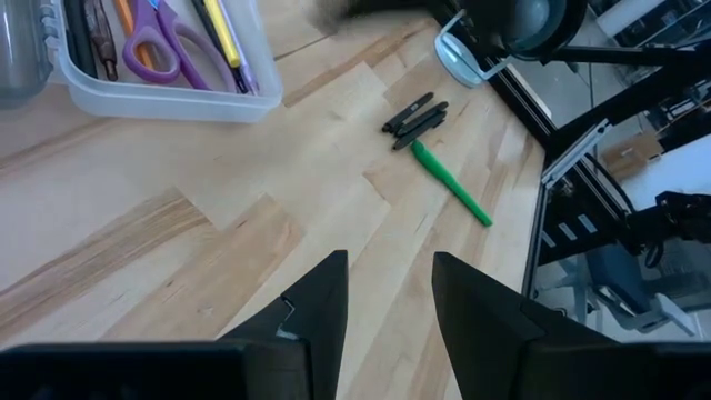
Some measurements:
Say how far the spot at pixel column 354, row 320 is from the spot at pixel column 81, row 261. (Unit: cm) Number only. 17.4
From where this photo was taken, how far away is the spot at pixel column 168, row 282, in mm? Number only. 205
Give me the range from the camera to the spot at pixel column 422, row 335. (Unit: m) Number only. 0.303
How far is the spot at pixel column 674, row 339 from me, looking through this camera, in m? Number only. 1.973
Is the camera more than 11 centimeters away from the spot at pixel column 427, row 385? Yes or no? Yes.
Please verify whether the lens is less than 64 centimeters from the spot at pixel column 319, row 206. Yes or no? Yes.
